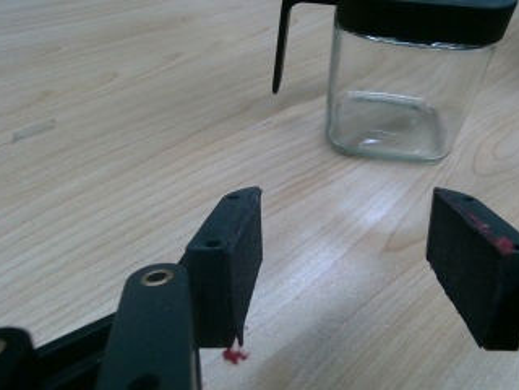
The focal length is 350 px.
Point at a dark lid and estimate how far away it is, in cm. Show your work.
Location: (464, 21)
Edge pixels: (339, 22), (508, 22)
Apparent span = 508 − 339 = 169 px
Physical span ≈ 6.8 cm
Depth = focal length × physical span / apparent span = 350 × 6.8 / 169 = 14.1 cm
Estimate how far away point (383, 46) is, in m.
0.148
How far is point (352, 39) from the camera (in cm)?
15.2
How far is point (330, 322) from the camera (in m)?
0.131
